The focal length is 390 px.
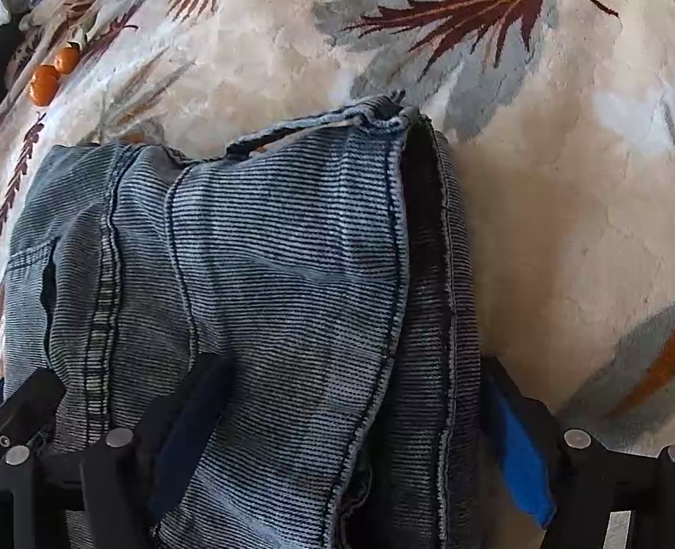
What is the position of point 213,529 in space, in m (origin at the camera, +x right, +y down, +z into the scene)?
(-0.039, 0.079, 0.097)

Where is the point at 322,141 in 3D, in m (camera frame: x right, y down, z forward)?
(-0.004, -0.032, 0.090)

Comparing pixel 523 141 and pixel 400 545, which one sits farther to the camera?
pixel 523 141

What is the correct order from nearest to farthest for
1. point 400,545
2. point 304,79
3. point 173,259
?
point 400,545 < point 173,259 < point 304,79

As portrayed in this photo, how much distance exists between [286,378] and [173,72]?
8.89 inches

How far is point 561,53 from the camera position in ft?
0.39

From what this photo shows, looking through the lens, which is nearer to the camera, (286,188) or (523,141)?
(286,188)

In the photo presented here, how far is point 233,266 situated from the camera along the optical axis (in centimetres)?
10.4

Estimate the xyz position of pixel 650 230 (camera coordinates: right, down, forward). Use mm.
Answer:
(98, -12, 93)

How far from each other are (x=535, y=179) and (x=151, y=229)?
127 millimetres

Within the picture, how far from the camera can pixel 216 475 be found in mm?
97

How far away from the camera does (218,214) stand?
0.335ft

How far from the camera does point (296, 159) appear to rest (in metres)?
0.09

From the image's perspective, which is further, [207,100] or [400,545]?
[207,100]

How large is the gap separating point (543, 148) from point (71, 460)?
163mm

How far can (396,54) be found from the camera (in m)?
0.15

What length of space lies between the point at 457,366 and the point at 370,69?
0.13 m

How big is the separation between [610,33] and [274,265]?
6.48 inches

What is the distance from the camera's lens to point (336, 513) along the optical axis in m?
0.08

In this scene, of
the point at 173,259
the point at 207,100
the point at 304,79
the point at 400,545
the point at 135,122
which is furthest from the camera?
the point at 135,122

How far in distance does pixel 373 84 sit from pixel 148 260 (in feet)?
0.38

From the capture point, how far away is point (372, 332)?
3.68 inches

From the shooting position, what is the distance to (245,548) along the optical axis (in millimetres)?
93
